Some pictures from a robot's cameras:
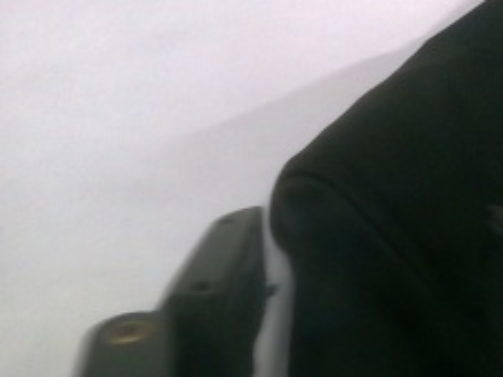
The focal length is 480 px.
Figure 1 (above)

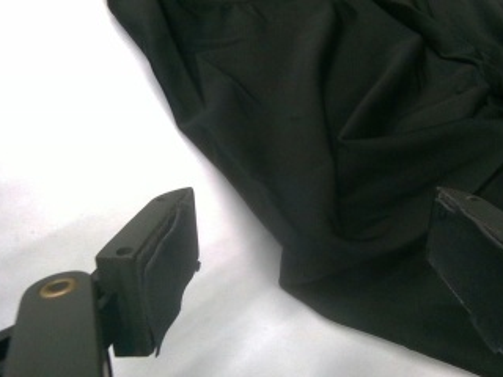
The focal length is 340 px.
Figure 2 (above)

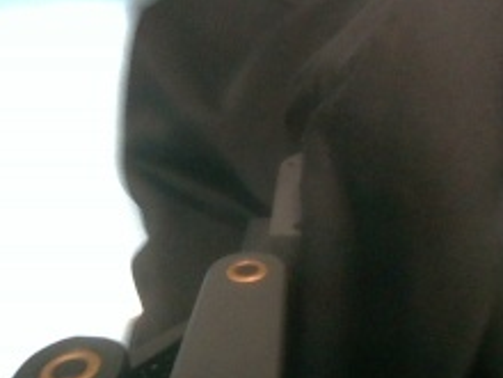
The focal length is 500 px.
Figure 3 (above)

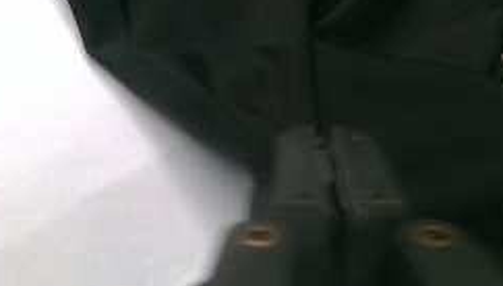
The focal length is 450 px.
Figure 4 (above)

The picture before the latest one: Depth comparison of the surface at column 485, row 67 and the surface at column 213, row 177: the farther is the surface at column 213, row 177.
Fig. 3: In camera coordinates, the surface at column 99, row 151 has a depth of 150 millimeters.
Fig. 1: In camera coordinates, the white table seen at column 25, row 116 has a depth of 134 millimeters.
